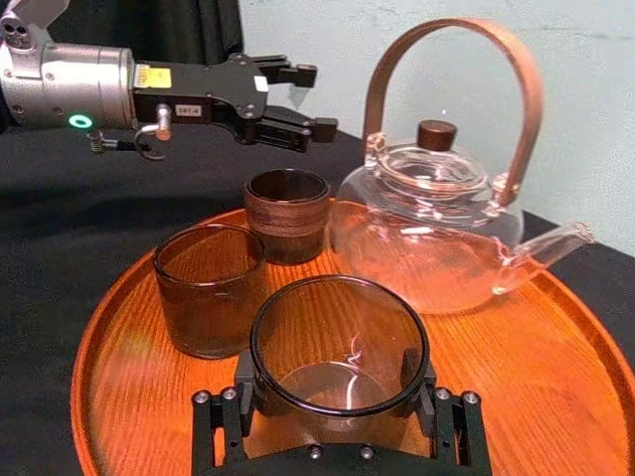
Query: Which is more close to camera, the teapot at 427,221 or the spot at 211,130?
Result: Should be the teapot at 427,221.
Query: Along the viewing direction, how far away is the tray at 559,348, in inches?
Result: Close to 10.1 in.
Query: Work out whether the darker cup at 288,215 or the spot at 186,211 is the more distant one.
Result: The spot at 186,211 sits farther back.
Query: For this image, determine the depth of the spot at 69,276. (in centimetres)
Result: It's 31.1 cm away.
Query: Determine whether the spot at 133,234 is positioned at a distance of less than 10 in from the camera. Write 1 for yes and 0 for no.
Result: 0
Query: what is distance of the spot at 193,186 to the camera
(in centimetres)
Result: 46.5 cm, roughly.
